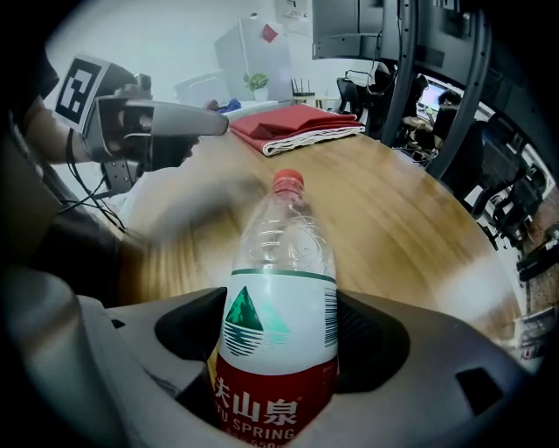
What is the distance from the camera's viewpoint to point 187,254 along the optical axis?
0.452 feet

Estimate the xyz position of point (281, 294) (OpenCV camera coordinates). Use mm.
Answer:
(2, 40, 69)

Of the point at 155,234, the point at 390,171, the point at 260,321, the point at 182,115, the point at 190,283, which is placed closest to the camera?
the point at 260,321

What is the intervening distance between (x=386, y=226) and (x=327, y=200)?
78mm

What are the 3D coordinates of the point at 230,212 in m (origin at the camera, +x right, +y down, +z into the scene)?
(-0.062, -0.015, 0.168)

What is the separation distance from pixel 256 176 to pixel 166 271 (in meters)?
0.186

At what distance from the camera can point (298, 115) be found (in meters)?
0.329

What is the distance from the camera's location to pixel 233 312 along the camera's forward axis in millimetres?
72

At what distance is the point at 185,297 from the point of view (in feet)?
0.198

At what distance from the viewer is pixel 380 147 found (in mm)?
240

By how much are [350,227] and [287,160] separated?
6.32 inches

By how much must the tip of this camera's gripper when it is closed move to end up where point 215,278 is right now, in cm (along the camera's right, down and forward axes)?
(-5.5, 0.1, 1.2)

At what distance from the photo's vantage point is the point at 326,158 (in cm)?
21.8

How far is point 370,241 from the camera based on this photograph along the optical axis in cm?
12.2

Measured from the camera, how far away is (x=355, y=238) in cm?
12.7

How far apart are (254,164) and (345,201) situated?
0.170 meters

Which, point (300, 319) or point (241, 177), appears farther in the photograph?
point (241, 177)

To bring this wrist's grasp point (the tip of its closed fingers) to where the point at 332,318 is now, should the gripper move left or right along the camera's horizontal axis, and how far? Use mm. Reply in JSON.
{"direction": "right", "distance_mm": 38}

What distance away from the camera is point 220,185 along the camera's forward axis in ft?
0.677

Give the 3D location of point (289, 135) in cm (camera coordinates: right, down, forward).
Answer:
(2.4, -18.3, 24.3)

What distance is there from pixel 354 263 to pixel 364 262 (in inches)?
0.44

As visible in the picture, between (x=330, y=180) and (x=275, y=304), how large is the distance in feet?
0.579

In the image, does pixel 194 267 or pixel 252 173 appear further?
pixel 252 173

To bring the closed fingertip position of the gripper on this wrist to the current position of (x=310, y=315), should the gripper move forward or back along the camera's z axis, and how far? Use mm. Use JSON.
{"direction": "back", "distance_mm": 47}

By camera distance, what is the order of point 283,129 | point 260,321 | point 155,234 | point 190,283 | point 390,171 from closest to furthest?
point 260,321 < point 190,283 < point 155,234 < point 390,171 < point 283,129

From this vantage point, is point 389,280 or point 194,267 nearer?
point 389,280

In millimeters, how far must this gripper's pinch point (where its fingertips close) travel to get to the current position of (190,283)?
85
